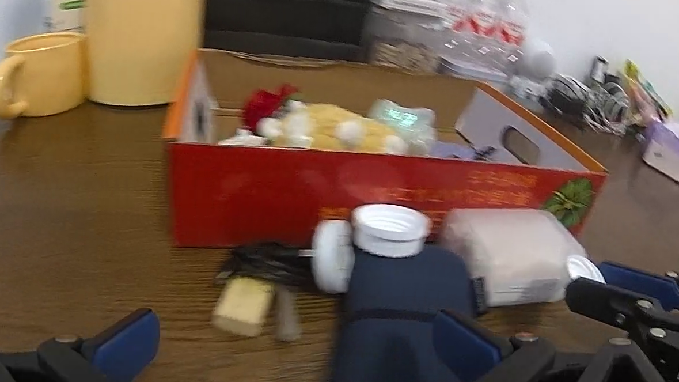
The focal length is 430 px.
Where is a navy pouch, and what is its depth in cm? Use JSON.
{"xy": [401, 317], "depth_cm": 18.7}
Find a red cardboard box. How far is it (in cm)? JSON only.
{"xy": [357, 196], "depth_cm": 24.7}
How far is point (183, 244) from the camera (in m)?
0.252
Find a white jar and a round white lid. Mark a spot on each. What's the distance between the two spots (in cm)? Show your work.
White jar: pixel (389, 230), depth ≈ 22.3 cm
Round white lid: pixel (333, 256), depth ≈ 21.9 cm
Gap in the image plane ≈ 3.3 cm
Depth gap = 22.3 − 21.9 = 0.4 cm
Total distance = √(gap in the image plane² + depth gap²) = √(3.3² + 0.4²) = 3.3 cm
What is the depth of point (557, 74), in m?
0.700
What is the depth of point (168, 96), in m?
0.443
